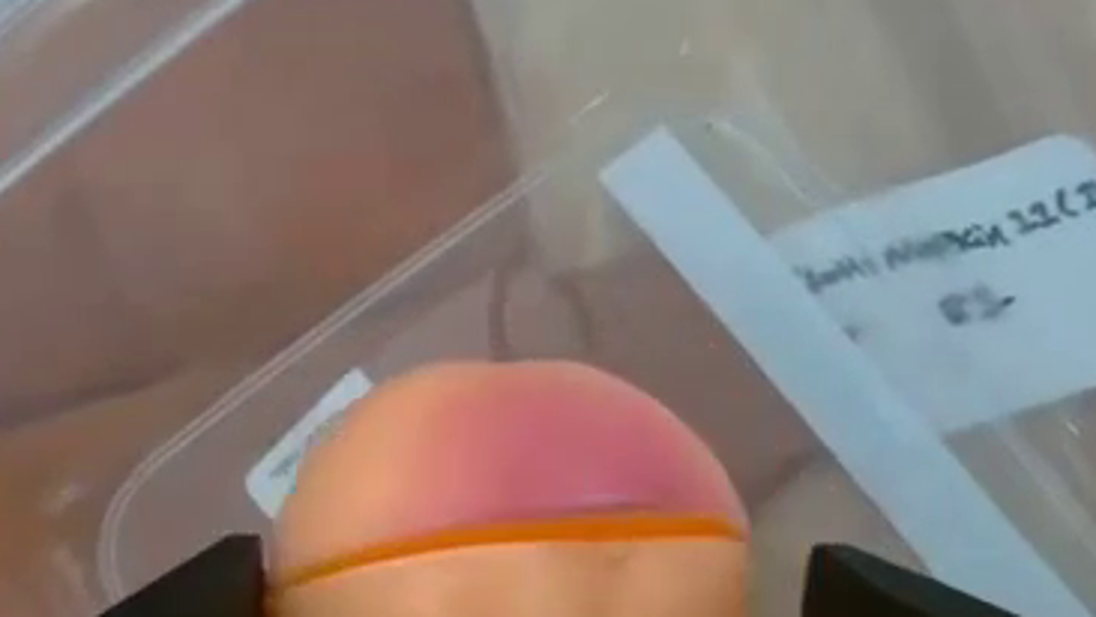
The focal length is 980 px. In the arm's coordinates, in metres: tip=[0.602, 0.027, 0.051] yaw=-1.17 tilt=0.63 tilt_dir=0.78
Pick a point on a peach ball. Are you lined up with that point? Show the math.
Peach ball: at (501, 597)
Spot straight below the gripper: (525, 585)
Offset right in the image ≈ -0.001 m
Offset up in the image ≈ -0.002 m
Image right, in the arm's axes = (cos(yaw), sin(yaw)) = (cos(-1.17), sin(-1.17)) = (0.390, -0.921)
Image up, in the arm's axes = (-sin(yaw), cos(yaw)) = (0.921, 0.390)
Move = offset right * image right + offset up * image up = -0.001 * (0.390, -0.921) + (-0.002) * (0.921, 0.390) = (-0.002, 0.000) m
New position = tip + move = (0.602, 0.027) + (-0.002, 0.000) = (0.600, 0.027) m
Length of the move = sqrt((-0.002)^2 + 0.000^2) = 0.002 m
Lined up (within 0.02 m)? 0.002 < 0.02, so yes
